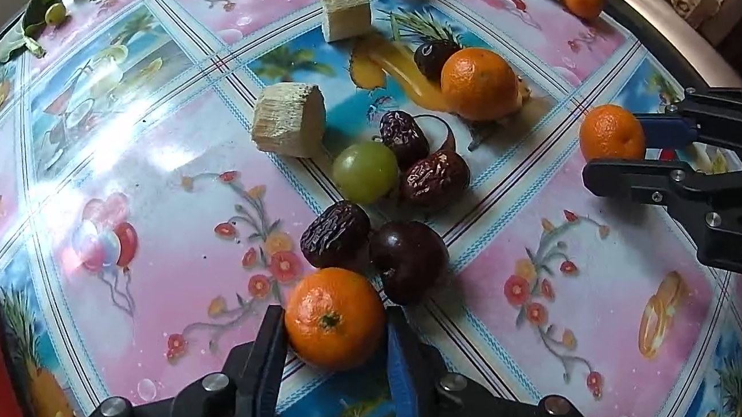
[request] Suppose the pale cut chunk stays put and the dark plum gets nudged away from it. Seen from the camera, does the dark plum slide right or left?
Options: right | left
[reply] right
[request] If a detector's box slid from the dark plum onto the pale cut chunk by mistake, did it slide left or right?
Options: right | left
[reply] left
[request] With y measured downward from the top of the image, whose center has the lower y number, the pale cut chunk or the dark plum?
Options: the dark plum | the pale cut chunk
[reply] the pale cut chunk
